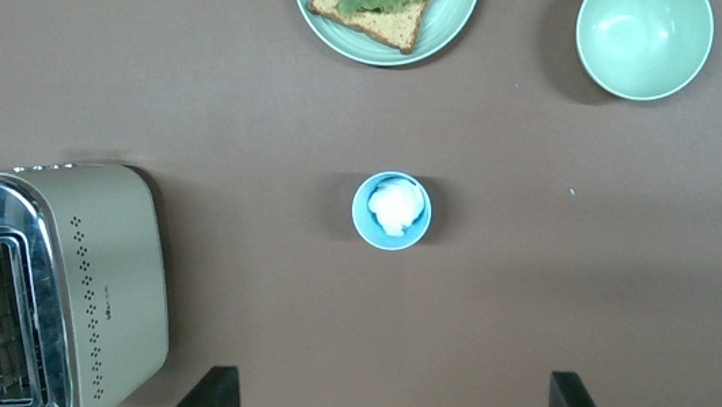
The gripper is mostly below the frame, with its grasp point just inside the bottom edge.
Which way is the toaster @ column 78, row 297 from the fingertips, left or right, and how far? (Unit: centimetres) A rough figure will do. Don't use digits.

left thirty centimetres

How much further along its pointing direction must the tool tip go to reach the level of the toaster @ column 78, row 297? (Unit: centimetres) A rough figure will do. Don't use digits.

twenty-nine centimetres

